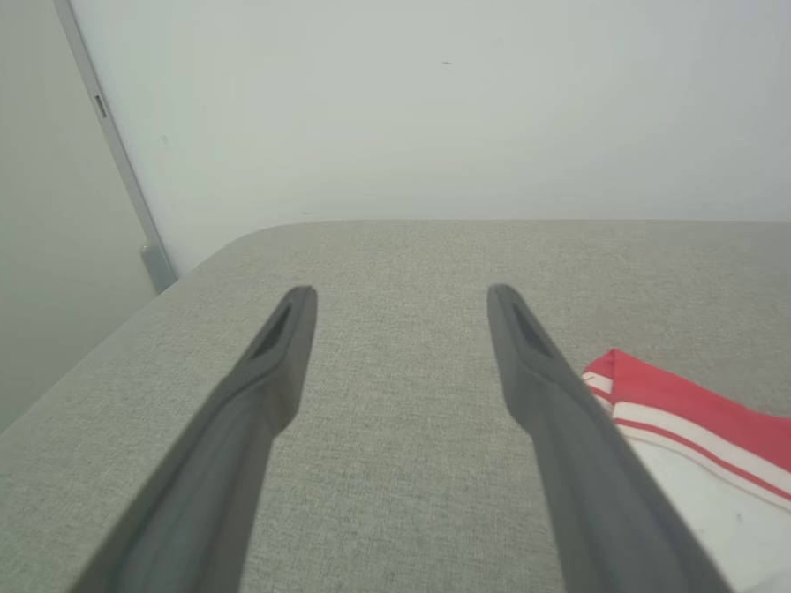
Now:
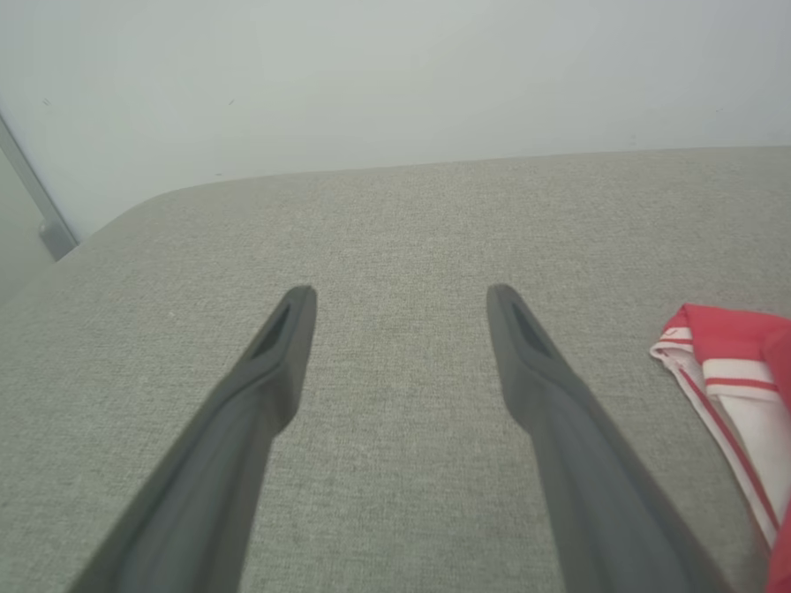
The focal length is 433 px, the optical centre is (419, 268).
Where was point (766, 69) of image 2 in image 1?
out of view
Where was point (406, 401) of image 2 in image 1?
[508, 436]
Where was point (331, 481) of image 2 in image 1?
[446, 497]
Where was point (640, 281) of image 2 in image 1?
[720, 347]
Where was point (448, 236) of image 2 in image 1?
[536, 291]
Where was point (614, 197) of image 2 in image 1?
[692, 266]
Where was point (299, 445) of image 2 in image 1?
[416, 463]
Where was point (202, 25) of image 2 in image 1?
[310, 84]
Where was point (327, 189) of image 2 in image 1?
[417, 237]
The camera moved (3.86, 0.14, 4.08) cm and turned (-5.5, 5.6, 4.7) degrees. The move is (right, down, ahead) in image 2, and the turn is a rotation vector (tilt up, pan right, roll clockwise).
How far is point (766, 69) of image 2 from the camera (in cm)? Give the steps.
Same point in image 1: out of view, so can't triangulate
Depth: about 56.2 cm
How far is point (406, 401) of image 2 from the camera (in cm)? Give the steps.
Same point in image 1: (508, 436)
Lens distortion: small
With the camera's turn undone = (508, 436) rotated by (5.5, -5.6, -4.7) degrees = (474, 382)
Parallax in x = 474 - 406 = 68 px
Pixels from centre = 474 - 419 = 55 px
Depth = (focal length * move right - pixels from centre * move ahead) / parallax = (433 * 3.86 - 55 * 4.08) / 68 = (1671.38 - 224.4) / 68 = 1446.98 / 68 = 21.3 cm
